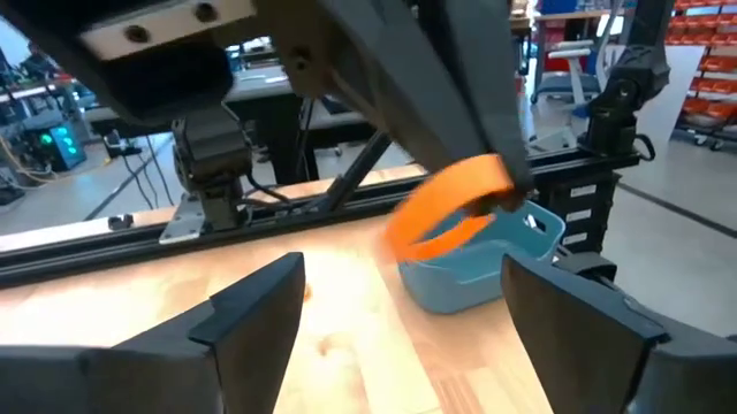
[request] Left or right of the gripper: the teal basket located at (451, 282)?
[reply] right
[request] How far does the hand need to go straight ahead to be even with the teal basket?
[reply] approximately 175 millimetres
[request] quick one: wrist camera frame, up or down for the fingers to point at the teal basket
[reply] down
